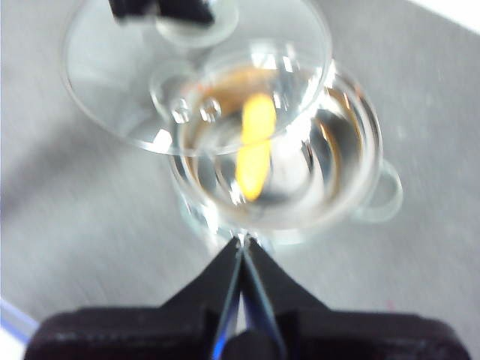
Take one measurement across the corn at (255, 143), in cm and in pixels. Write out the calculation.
Real size ≈ 14.1 cm
Endpoints: (248, 200), (262, 93)
Size in the image = √((262 - 248)² + (200 - 93)²) = 108 px
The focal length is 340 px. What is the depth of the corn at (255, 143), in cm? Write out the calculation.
Depth = focal length · real size / size in the image = 340 · 14.1 / 108 = 44.4 cm
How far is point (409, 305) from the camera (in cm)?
45.0
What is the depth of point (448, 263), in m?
0.47
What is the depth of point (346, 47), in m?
0.57
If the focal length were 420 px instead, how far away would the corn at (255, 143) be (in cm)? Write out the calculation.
Depth = focal length · real size / size in the image = 420 · 14.1 / 108 = 54.8 cm
